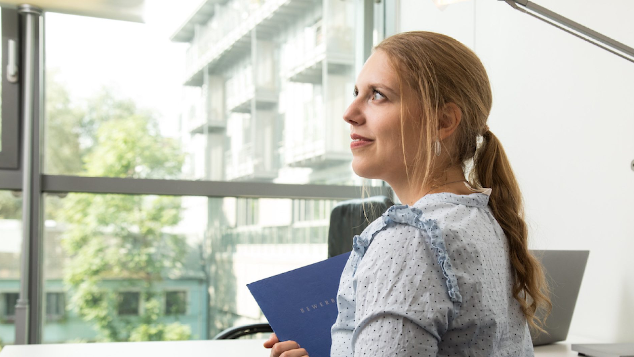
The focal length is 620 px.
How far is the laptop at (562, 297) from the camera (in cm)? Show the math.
Edges: (559, 250), (558, 342)
Real span ≈ 26.9 cm
Apparent span = √((559 − 558)² + (342 − 250)²) = 92 px
Depth = focal length × real span / apparent span = 620 × 26.9 / 92 = 181.3 cm
